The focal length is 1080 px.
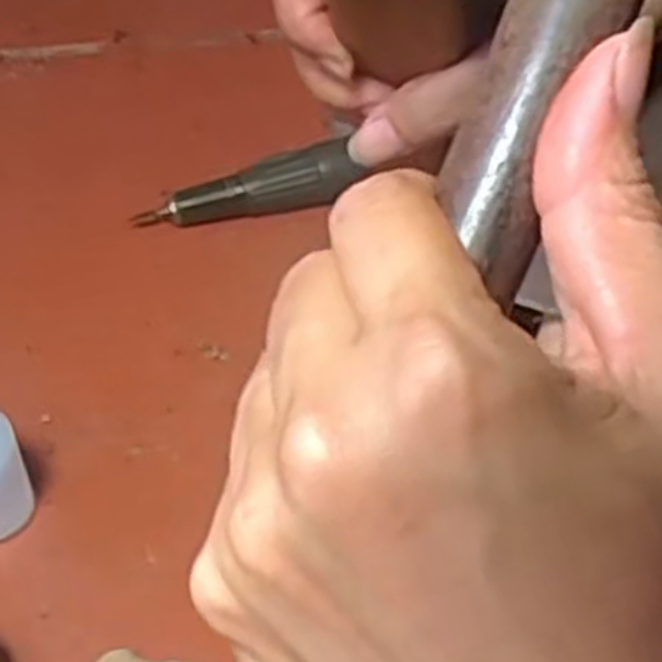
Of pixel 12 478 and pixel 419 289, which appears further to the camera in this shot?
pixel 12 478

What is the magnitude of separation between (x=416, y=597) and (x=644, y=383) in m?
0.05

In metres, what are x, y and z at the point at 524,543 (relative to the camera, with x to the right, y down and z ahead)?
(0.028, 0.031, 0.162)

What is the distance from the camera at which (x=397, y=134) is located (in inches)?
12.95

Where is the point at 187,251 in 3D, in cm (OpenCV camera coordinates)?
(-7.0, -3.9, 52.4)

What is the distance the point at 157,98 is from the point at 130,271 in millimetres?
127

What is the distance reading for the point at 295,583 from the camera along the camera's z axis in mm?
168

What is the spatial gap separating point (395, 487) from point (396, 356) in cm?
1.9

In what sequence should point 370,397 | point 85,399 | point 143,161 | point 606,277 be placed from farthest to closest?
point 143,161
point 85,399
point 606,277
point 370,397

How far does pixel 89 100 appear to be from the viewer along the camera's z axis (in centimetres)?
60.2

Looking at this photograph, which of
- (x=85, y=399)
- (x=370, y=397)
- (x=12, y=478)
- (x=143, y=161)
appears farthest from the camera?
(x=143, y=161)

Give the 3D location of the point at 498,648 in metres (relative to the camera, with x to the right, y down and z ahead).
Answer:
(0.025, 0.048, 0.167)

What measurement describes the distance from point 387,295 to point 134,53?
19.36 inches

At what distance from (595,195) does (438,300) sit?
0.117 ft

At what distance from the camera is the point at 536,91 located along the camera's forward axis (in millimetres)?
193

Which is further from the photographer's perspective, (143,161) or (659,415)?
(143,161)

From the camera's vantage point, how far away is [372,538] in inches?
6.37

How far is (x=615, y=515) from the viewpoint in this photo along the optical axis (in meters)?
0.17

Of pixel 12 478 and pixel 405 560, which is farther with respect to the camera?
pixel 12 478

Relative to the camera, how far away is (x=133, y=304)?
50.3 cm

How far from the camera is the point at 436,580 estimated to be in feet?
0.54

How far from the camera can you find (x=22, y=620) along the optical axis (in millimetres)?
397

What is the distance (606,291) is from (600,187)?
0.055 feet
